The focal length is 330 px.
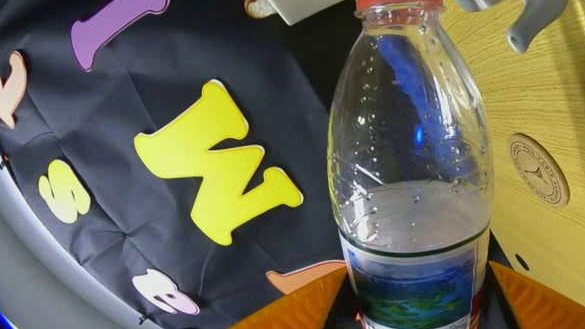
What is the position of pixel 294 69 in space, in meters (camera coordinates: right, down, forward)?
(-0.005, -0.208, 0.610)

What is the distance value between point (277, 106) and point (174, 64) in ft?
0.872

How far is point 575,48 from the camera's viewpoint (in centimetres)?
10.8

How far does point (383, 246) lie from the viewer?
90 mm

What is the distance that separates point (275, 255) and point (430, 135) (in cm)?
72.5

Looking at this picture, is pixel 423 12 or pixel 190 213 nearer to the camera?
pixel 423 12

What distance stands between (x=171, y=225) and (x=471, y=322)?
2.540ft

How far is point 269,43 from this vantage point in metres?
0.602

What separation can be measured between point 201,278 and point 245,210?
279 mm

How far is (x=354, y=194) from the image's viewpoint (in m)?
0.093

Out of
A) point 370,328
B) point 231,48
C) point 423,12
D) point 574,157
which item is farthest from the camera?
point 231,48

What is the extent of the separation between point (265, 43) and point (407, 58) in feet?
1.906

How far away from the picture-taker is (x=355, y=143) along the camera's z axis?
0.089 metres

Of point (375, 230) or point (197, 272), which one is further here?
point (197, 272)

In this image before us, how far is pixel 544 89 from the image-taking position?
0.527ft

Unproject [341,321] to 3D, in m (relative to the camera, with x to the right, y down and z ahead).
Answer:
(0.012, 0.065, 0.104)

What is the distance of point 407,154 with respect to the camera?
82 millimetres

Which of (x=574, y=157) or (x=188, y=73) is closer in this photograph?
(x=574, y=157)

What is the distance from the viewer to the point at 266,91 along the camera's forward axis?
0.633m

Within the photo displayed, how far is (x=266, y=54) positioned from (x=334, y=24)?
0.499 ft

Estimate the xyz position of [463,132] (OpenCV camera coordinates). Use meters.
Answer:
(0.047, -0.010, 0.080)

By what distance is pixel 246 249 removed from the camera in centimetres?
75.5

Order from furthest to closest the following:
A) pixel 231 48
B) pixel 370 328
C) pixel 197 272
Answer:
pixel 197 272
pixel 231 48
pixel 370 328
